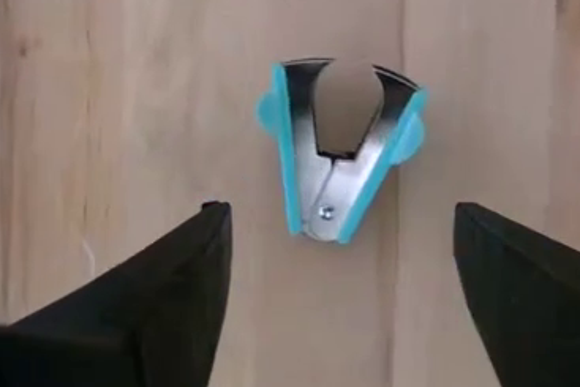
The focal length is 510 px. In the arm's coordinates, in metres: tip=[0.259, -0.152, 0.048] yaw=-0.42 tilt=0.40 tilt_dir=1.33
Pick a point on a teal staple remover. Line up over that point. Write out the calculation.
Teal staple remover: at (331, 180)
Where the gripper would land: (347, 210)
Offset right in the image ≈ -0.005 m
Offset up in the image ≈ 0.009 m
Image right, in the arm's axes = (cos(yaw), sin(yaw)) = (cos(-0.42), sin(-0.42)) = (0.913, -0.408)
Image up, in the arm's axes = (-sin(yaw), cos(yaw)) = (0.408, 0.913)
Move = offset right * image right + offset up * image up = -0.005 * (0.913, -0.408) + 0.009 * (0.408, 0.913) = (-0.001, 0.010) m
Goal = tip + move = (0.259, -0.152) + (-0.001, 0.010) = (0.258, -0.142) m
Distance to move = sqrt((-0.001)^2 + 0.010^2) = 0.010 m
Lined up to begin with (within 0.02 m)? 0.010 < 0.02, so yes
